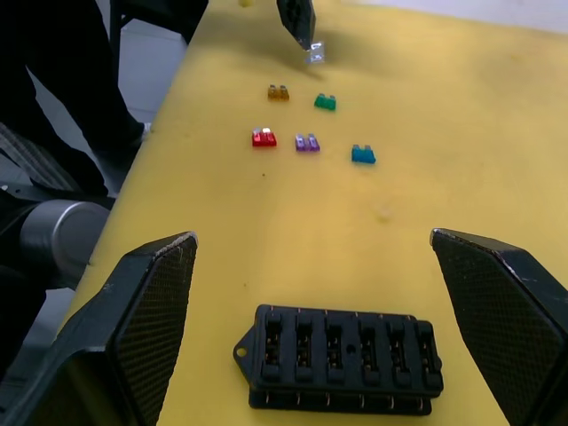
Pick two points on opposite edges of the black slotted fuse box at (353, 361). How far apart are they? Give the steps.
Physical size: about 10.3 cm
Edges: (233, 355), (440, 366)
Apparent size = sqrt((440 - 233)^2 + (366 - 355)^2) = 207 px
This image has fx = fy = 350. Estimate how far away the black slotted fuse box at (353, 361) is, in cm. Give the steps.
Depth = focal length * physical size / apparent size = 350 * 10.3 / 207 = 17.4 cm
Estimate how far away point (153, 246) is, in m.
0.083
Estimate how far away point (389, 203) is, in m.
0.258
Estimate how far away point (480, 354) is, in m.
0.080
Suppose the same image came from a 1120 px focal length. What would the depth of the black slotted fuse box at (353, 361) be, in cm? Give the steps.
Depth = focal length * physical size / apparent size = 1120 * 10.3 / 207 = 55.7 cm
